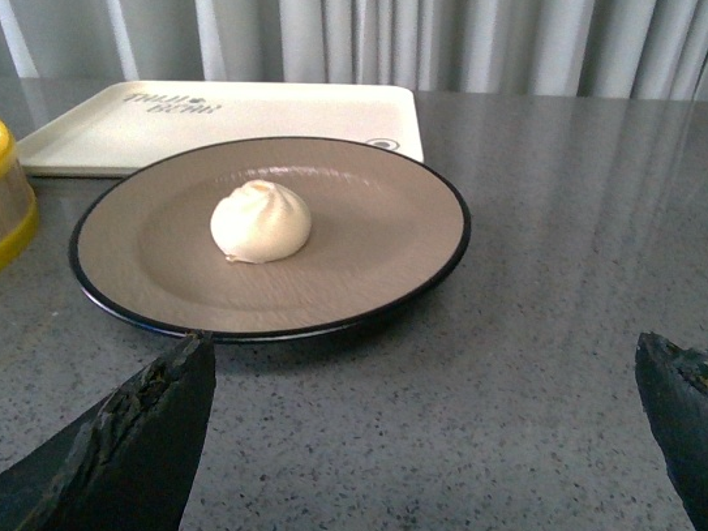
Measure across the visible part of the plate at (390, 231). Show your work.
Real size ≈ 21.0 cm
Edge pixels: (71, 258), (468, 219)
Size in the image = √((468 − 71)² + (258 − 219)²) = 399 px
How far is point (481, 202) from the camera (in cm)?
42.5
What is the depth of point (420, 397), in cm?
24.5
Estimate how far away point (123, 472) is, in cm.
6.9
